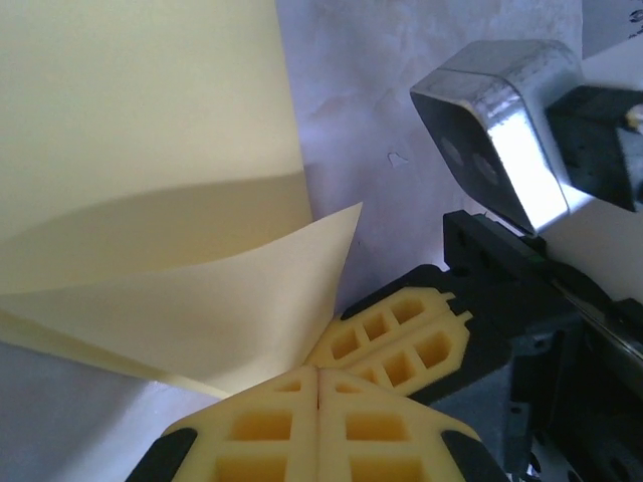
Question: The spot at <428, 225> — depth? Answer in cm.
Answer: 20cm

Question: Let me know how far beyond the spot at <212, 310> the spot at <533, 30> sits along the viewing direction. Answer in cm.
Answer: 21cm

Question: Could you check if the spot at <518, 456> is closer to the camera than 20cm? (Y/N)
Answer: Y

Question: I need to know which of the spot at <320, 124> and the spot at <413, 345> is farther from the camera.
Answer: the spot at <320, 124>

